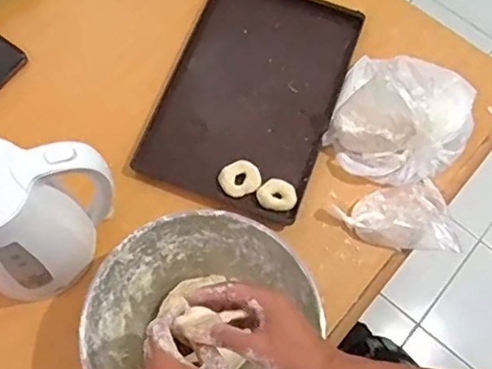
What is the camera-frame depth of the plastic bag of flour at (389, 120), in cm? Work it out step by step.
Opposite edges: (328, 125), (474, 125)
Physical size across the view ≈ 20.2 cm
Apparent size = 474 − 328 = 146 px
Focal length ≈ 560 px
Depth = focal length × physical size / apparent size = 560 × 20.2 / 146 = 77.5 cm
